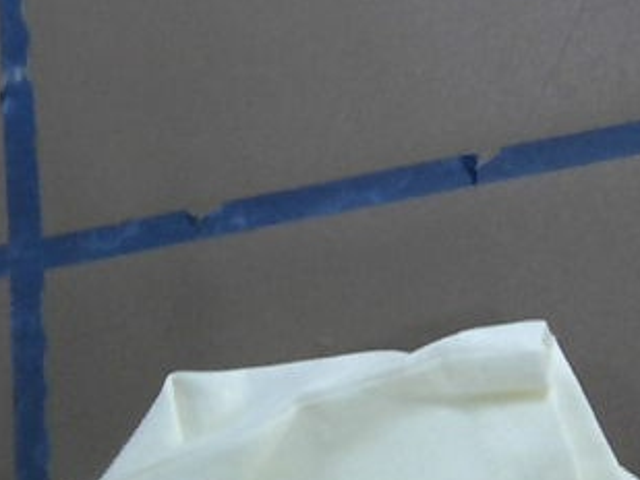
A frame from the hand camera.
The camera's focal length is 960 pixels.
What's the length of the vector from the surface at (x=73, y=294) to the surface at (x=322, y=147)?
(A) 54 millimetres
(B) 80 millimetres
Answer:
B
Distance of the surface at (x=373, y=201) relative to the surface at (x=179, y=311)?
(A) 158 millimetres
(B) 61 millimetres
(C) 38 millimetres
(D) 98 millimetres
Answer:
B
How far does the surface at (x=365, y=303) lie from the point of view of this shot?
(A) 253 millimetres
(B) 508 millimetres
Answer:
A
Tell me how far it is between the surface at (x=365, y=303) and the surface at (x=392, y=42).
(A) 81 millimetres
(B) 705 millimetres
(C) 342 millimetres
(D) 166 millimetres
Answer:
A
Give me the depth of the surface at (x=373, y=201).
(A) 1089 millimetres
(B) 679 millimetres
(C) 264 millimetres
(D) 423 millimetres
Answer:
C
